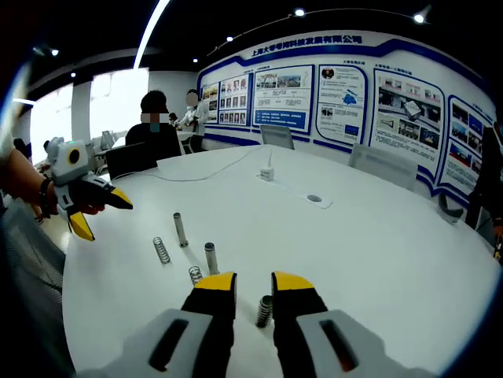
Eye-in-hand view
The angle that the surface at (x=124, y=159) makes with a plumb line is 9°.
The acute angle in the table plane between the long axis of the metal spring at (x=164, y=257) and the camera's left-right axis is 47°.
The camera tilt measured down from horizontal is 24°.
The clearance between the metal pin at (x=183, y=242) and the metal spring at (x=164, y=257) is 2.5cm.
